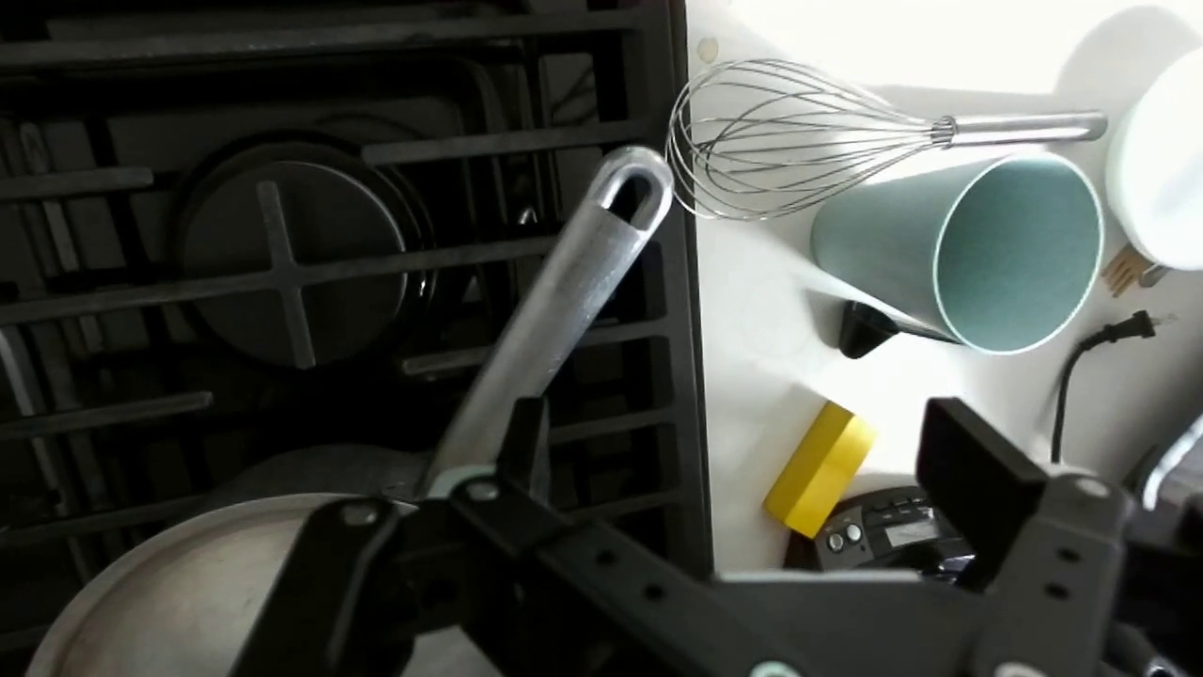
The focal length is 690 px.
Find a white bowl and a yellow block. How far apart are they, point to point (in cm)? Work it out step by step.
White bowl: pixel (1166, 169), depth ≈ 43.2 cm
Yellow block: pixel (820, 471), depth ≈ 42.4 cm
Gap in the image plane ≈ 28.9 cm
Depth gap = 43.2 − 42.4 = 0.8 cm
Straight-line distance = √(gap in the image plane² + depth gap²) = √(28.9² + 0.8²) = 28.9 cm
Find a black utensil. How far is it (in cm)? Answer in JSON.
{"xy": [862, 329], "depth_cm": 42.0}
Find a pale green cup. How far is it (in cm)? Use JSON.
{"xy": [880, 241], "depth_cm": 33.1}
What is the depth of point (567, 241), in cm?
24.4
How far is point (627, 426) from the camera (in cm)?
37.1
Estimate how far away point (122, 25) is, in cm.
31.2
